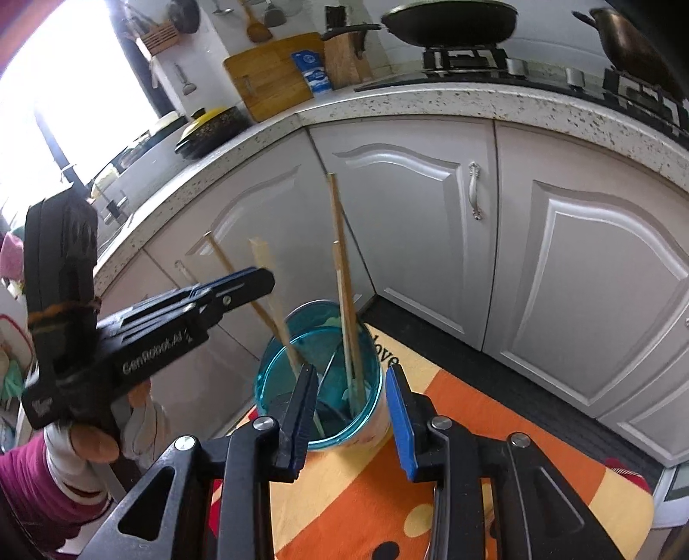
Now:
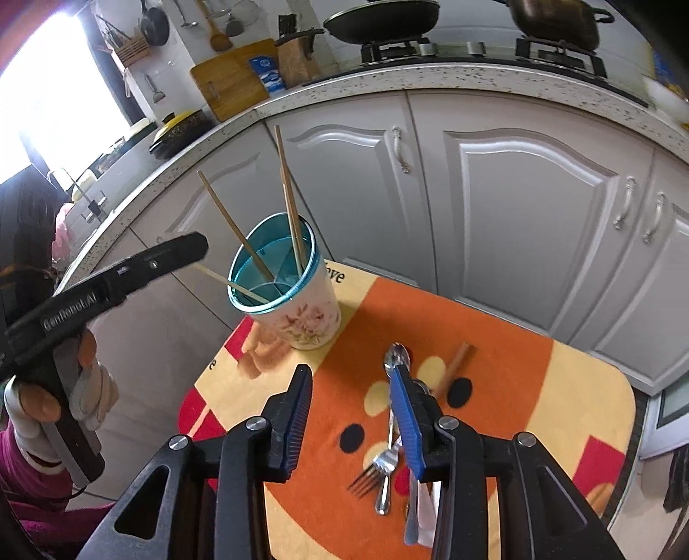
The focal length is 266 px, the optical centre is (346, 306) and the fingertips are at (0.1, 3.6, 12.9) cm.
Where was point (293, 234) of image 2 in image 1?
[345, 328]
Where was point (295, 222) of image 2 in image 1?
[348, 311]
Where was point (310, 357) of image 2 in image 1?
[349, 460]
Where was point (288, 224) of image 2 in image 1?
[339, 314]
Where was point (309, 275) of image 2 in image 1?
[369, 399]
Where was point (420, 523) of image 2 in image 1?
out of view
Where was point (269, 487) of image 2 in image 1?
out of view
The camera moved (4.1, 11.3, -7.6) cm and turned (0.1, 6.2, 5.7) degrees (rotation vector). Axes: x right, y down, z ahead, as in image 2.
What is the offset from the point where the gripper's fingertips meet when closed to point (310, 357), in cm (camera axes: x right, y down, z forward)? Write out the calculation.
Same point in image 1: (349, 460)
Lens distortion: too large to triangulate
Depth by eye ≈ 34.7 cm
Right of the camera ≈ -4.8 cm
Down from the camera ≈ 6.8 cm
Offset = (right, down, depth) − fingertips = (-4.8, 6.8, 34.7) − (0.1, 3.6, 12.9) = (-4.9, 3.2, 21.8) cm
Between the fingers? no
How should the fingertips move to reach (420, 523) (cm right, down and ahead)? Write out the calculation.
Same point in image 1: out of view, so can't triangulate
Depth by eye ≈ 18.0 cm
Right of the camera ≈ 6.9 cm
Down from the camera ≈ 20.4 cm
Offset = (right, down, depth) − fingertips = (6.9, 20.4, 18.0) − (0.1, 3.6, 12.9) = (6.8, 16.8, 5.1) cm
Between the fingers? no
